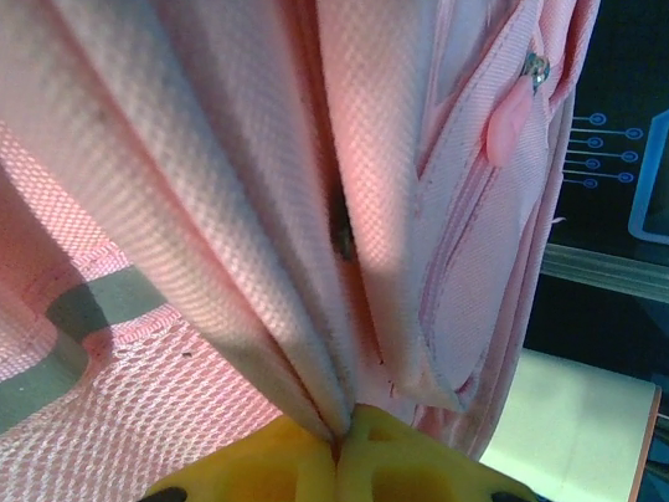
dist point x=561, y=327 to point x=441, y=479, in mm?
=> 752
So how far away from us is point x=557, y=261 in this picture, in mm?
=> 773
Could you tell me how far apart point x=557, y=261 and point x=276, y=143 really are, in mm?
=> 793
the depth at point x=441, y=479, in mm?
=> 68
